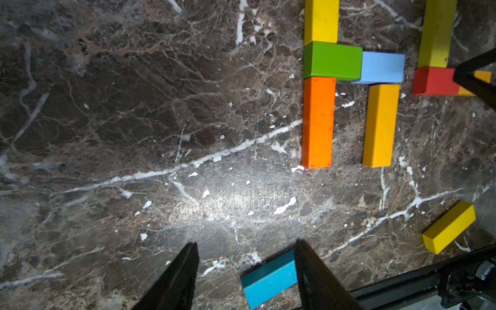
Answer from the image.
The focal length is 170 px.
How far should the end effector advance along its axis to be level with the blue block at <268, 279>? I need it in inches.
About 2 inches.
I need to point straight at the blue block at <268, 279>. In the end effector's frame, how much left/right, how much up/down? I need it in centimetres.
Right 3 centimetres, down 12 centimetres.
